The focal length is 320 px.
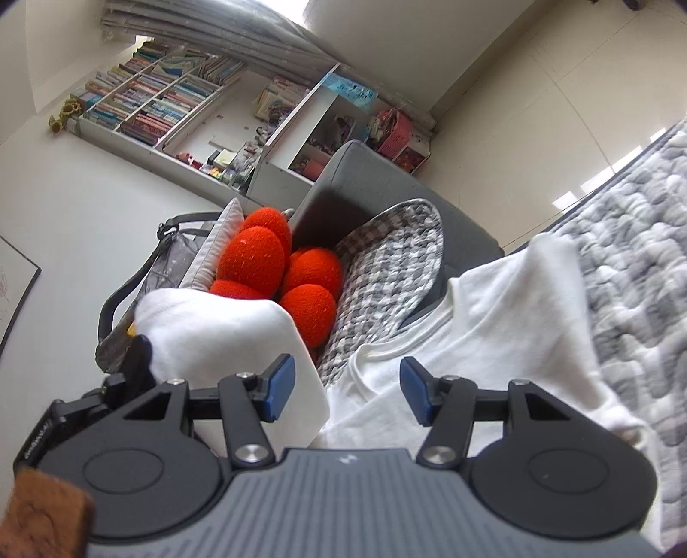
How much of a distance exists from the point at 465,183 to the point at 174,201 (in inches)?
50.12

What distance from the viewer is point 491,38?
1247mm

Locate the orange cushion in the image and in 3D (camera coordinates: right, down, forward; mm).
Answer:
[279, 274], at (-125, -19, 605)

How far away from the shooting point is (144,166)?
4.084 feet

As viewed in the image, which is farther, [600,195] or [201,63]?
[201,63]

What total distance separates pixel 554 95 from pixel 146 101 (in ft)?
6.222

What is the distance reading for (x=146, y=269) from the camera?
0.697 m

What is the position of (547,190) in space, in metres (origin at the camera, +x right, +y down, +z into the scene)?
(0.570, -0.264, 0.739)

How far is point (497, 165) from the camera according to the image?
3.389 ft

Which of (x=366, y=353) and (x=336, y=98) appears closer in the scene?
(x=366, y=353)

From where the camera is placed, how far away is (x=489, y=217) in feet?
3.172

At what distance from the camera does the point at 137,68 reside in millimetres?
1302

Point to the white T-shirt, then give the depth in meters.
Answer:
(493, 326), 0.195 meters

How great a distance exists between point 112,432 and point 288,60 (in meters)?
2.080

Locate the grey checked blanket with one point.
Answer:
(635, 274)

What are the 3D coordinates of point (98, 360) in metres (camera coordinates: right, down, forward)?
(-0.623, 0.193, 0.612)

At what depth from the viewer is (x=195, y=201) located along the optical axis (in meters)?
1.320

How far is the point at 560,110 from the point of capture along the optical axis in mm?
762

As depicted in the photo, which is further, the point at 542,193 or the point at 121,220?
the point at 121,220

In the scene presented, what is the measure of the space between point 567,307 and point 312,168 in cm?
161.0
